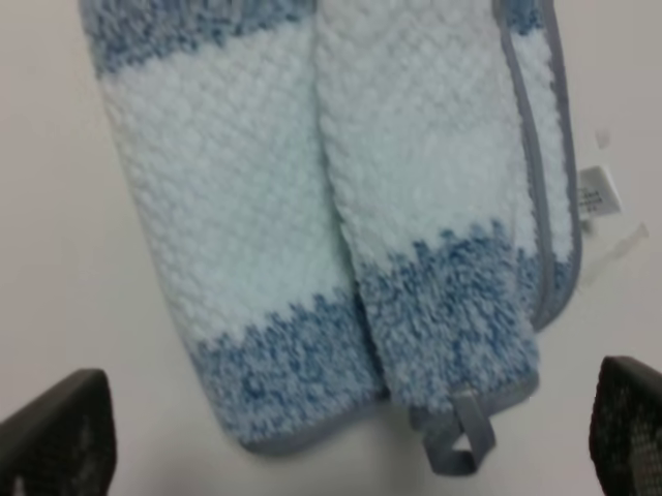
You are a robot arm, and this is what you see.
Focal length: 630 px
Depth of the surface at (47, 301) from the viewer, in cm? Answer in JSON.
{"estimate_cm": 21.5}
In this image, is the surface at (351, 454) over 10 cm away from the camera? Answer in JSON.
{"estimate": true}
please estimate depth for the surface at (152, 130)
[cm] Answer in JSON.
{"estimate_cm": 20.0}
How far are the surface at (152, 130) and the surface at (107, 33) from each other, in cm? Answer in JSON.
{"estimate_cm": 3.1}
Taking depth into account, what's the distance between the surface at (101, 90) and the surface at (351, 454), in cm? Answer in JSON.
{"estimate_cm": 17.1}
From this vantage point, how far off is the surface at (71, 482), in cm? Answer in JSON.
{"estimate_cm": 10.3}
